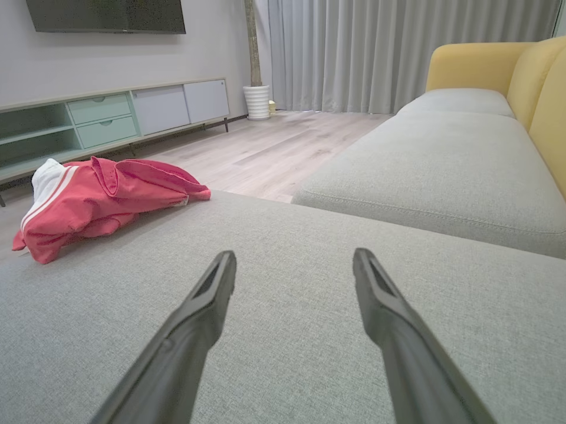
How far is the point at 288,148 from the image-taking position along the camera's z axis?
235.3cm

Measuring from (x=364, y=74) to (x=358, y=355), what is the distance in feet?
12.93

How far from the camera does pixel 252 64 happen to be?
11.522 ft

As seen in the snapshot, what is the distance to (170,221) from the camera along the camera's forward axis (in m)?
0.48

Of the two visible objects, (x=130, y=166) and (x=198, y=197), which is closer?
(x=130, y=166)

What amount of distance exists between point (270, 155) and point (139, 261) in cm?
191.0

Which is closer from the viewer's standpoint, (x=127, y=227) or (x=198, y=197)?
(x=127, y=227)

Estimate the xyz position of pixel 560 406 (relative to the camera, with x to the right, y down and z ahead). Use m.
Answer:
(0.186, 0.130, 0.170)

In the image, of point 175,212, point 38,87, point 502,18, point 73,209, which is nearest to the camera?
point 73,209

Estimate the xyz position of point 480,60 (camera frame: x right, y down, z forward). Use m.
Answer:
(1.534, -1.176, 2.256)

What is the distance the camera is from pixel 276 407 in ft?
0.63

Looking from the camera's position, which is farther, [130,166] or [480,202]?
[480,202]

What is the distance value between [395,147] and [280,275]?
2.052ft

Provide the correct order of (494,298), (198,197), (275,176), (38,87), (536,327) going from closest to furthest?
(536,327), (494,298), (198,197), (275,176), (38,87)

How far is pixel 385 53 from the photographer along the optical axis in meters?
3.41

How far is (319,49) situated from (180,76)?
72.67 inches

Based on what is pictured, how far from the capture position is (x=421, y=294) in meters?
0.27

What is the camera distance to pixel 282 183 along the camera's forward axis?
166.7 centimetres

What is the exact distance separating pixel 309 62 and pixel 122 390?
4352 mm

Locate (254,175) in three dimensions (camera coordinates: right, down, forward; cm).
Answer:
(-17.5, -22.4, 180.8)

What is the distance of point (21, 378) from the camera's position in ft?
0.79

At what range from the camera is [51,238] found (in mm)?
391

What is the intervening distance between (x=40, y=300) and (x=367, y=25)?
13.075 feet
